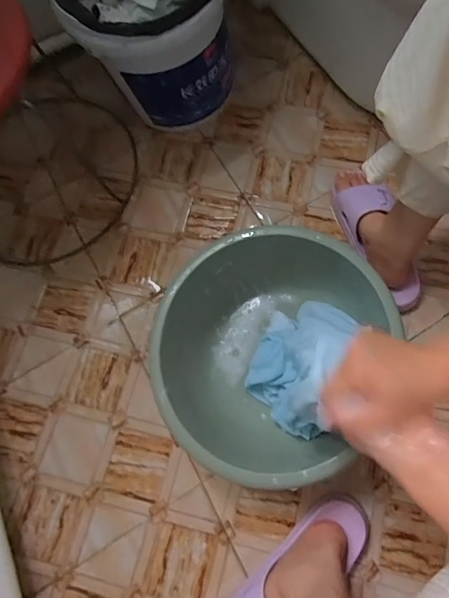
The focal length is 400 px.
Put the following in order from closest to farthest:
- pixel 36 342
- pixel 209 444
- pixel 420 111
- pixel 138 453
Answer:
1. pixel 420 111
2. pixel 209 444
3. pixel 138 453
4. pixel 36 342

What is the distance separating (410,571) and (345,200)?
0.557 meters

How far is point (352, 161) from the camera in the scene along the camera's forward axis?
28.49 inches

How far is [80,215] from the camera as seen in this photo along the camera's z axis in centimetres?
79.9

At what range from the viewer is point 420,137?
37.4cm

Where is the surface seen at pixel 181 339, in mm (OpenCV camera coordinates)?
(-64, 59, 680)

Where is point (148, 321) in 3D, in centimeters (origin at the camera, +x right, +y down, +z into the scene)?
(-12.4, 3.3, 72.8)

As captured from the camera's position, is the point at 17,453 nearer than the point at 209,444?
No

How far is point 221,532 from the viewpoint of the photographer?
640 mm

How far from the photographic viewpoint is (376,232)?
59.8 cm

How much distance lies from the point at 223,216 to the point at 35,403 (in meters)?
0.439

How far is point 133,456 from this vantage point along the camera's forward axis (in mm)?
682

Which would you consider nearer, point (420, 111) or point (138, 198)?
point (420, 111)

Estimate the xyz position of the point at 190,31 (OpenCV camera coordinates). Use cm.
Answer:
(-4.8, -39.8, 57.2)

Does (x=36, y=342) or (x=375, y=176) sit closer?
(x=375, y=176)

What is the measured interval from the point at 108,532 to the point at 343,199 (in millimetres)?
629

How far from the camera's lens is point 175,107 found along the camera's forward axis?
72.5 cm

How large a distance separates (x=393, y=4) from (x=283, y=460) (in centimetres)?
67.4

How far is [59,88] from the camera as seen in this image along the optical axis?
851 millimetres

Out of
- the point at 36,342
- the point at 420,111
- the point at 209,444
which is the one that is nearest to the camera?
the point at 420,111

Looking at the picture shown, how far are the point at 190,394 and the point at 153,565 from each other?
234 mm

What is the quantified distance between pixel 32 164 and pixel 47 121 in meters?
0.095

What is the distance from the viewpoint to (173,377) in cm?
66.0
